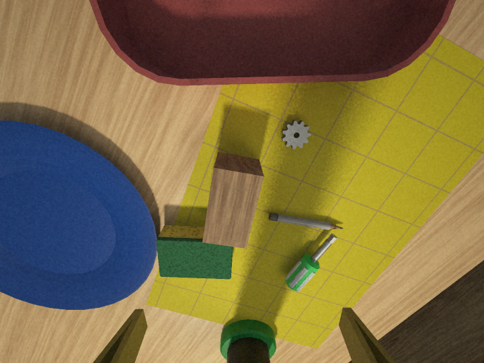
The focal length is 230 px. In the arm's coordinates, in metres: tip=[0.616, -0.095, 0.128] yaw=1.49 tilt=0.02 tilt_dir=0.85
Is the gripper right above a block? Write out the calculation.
Block: at (232, 200)
Going straight down, the gripper lands at: (240, 206)
Gap right in the image ≈ -0.007 m
Gap up in the image ≈ 0.007 m
Image right, in the arm's axes = (cos(yaw), sin(yaw)) = (cos(1.49), sin(1.49)) = (0.081, 0.997)
Image up, in the arm's axes = (-sin(yaw), cos(yaw)) = (-0.997, 0.081)
Move = gap right * image right + gap up * image up = -0.007 * (0.081, 0.997) + 0.007 * (-0.997, 0.081) = (-0.008, -0.006) m
Target = tip + move = (0.616, -0.095) + (-0.008, -0.006) = (0.608, -0.101) m
Length of the move = sqrt((-0.008)^2 + (-0.006)^2) = 0.010 m
Lined up (within 0.02 m)? 0.010 < 0.02, so yes
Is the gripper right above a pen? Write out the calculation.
Pen: at (302, 221)
Going straight down, the gripper lands at: (240, 206)
Gap right in the image ≈ 0.077 m
Gap up in the image ≈ -0.046 m
Image right, in the arm's axes = (cos(yaw), sin(yaw)) = (cos(1.49), sin(1.49)) = (0.081, 0.997)
Image up, in the arm's axes = (-sin(yaw), cos(yaw)) = (-0.997, 0.081)
Move = gap right * image right + gap up * image up = 0.077 * (0.081, 0.997) + (-0.046) * (-0.997, 0.081) = (0.052, 0.073) m
Target = tip + move = (0.616, -0.095) + (0.052, 0.073) = (0.668, -0.022) m
Length of the move = sqrt(0.052^2 + 0.073^2) = 0.090 m
Lined up (within 0.02 m)? 0.090 >= 0.02, so no
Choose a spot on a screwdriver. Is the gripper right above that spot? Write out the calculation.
Screwdriver: at (307, 266)
Going straight down, the gripper lands at: (240, 206)
Gap right in the image ≈ 0.085 m
Gap up in the image ≈ -0.105 m
Image right, in the arm's axes = (cos(yaw), sin(yaw)) = (cos(1.49), sin(1.49)) = (0.081, 0.997)
Image up, in the arm's axes = (-sin(yaw), cos(yaw)) = (-0.997, 0.081)
Move = gap right * image right + gap up * image up = 0.085 * (0.081, 0.997) + (-0.105) * (-0.997, 0.081) = (0.112, 0.076) m
Target = tip + move = (0.616, -0.095) + (0.112, 0.076) = (0.728, -0.019) m
Length of the move = sqrt(0.112^2 + 0.076^2) = 0.135 m
Lined up (within 0.02 m)? 0.135 >= 0.02, so no
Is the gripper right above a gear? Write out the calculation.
Gear: at (298, 137)
Going straight down, the gripper lands at: (240, 206)
Gap right in the image ≈ 0.063 m
Gap up in the image ≈ 0.058 m
Image right, in the arm's axes = (cos(yaw), sin(yaw)) = (cos(1.49), sin(1.49)) = (0.081, 0.997)
Image up, in the arm's axes = (-sin(yaw), cos(yaw)) = (-0.997, 0.081)
Move = gap right * image right + gap up * image up = 0.063 * (0.081, 0.997) + 0.058 * (-0.997, 0.081) = (-0.053, 0.068) m
Target = tip + move = (0.616, -0.095) + (-0.053, 0.068) = (0.563, -0.027) m
Length of the move = sqrt((-0.053)^2 + 0.068^2) = 0.086 m
Lined up (within 0.02 m)? 0.086 >= 0.02, so no
